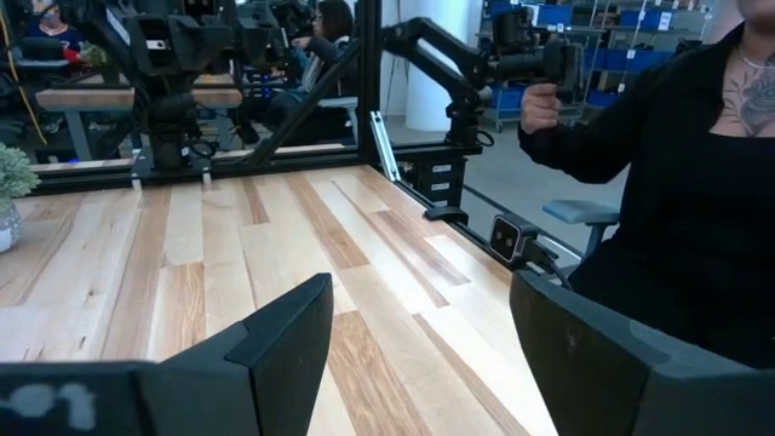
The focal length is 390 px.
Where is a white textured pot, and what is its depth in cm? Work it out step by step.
Location: (9, 213)
Opposite edges: (10, 202), (10, 247)
Span in pixels = 247 - 202 = 45 px
True span: about 5.1 cm
Depth = focal length * true span / span in pixels = 390 * 5.1 / 45 = 44.2 cm
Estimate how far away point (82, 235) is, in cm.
49.1
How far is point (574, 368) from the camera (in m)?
0.075
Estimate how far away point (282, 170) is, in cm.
75.1
